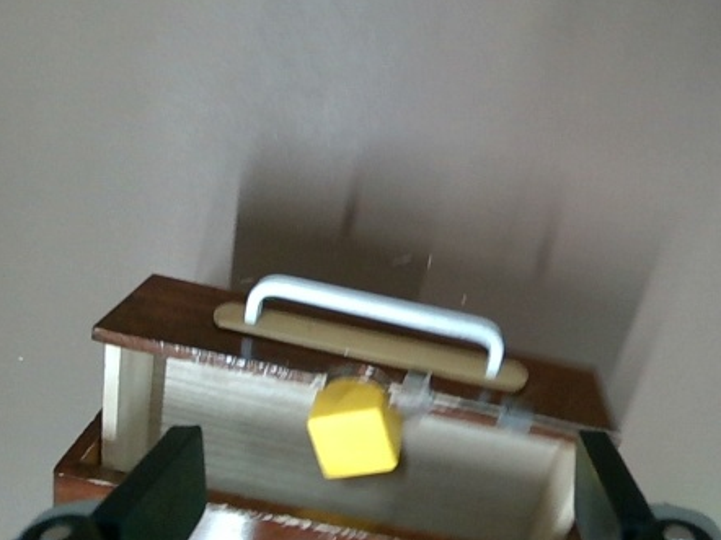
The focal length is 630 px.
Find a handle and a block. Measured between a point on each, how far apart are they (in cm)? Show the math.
Handle: at (372, 310), depth ≈ 40.6 cm
Block: at (356, 429), depth ≈ 41.6 cm
Offset across the image ≈ 8.1 cm
Depth offset = 41.6 - 40.6 = 1.0 cm
Distance = sqrt(offset across the image^2 + depth offset^2) = sqrt(8.1^2 + 1.0^2) = 8.2 cm
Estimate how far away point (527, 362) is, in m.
0.450
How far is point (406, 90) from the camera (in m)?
0.505
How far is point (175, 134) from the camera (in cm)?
52.7
